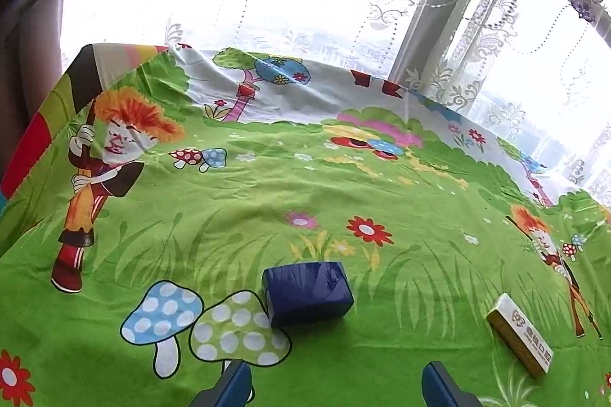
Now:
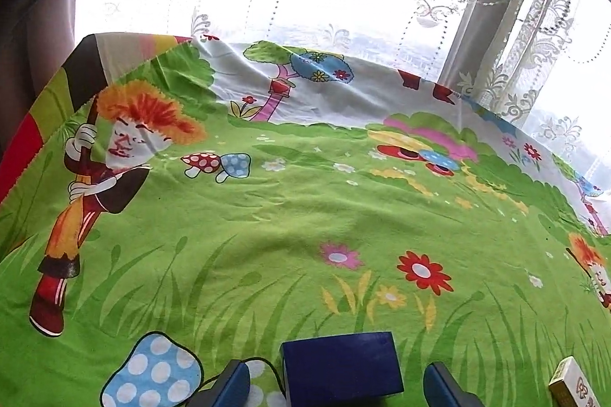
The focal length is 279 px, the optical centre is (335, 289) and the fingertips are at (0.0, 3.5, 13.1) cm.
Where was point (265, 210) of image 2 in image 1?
[242, 190]
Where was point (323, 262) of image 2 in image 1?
[289, 225]
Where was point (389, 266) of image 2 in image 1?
[340, 227]
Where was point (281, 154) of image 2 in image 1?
[251, 148]
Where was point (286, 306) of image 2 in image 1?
[263, 254]
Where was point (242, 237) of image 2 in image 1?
[226, 210]
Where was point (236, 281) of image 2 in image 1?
[224, 240]
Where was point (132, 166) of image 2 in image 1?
[127, 161]
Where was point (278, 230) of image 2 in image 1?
[253, 204]
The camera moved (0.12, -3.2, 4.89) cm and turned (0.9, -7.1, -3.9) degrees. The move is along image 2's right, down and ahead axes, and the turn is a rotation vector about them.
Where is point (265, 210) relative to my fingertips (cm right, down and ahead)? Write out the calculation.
In image 1: (242, 190)
Lens distortion: too large to triangulate
Depth by eye ~ 18.1 cm
Right of the camera ~ -4.8 cm
Down from the camera ~ -5.4 cm
Offset = (right, down, depth) - fingertips = (-4.8, -5.4, 18.1) - (0.0, 3.5, 13.1) = (-4.8, -8.9, 5.0) cm
Would the fingertips close on that exact spot? no
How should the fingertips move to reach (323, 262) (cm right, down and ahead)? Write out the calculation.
In image 1: (289, 225)
Lens distortion: too large to triangulate
Depth by eye ~ 16.6 cm
Right of the camera = (x - centre x) * depth / focal length = (323 - 335) * 16.6 / 279 = -0.7 cm
Down from the camera = (y - centre y) * depth / focal length = (262 - 289) * 16.6 / 279 = -1.6 cm
Offset = (right, down, depth) - fingertips = (-0.7, -1.6, 16.6) - (0.0, 3.5, 13.1) = (-0.7, -5.1, 3.5) cm
Would the fingertips close on that exact spot? no
